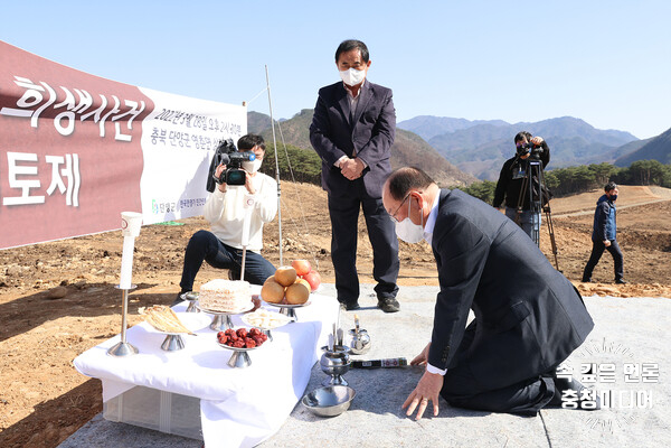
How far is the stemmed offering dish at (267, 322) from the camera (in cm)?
240.0
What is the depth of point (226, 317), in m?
2.502
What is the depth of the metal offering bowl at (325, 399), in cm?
241.0
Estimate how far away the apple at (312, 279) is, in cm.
323.6
